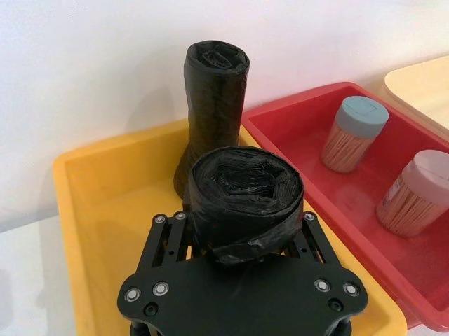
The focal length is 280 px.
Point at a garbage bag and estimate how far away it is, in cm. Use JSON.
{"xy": [215, 66], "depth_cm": 19.4}
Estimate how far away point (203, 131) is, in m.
0.223
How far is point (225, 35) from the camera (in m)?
0.247
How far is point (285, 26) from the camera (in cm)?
27.1
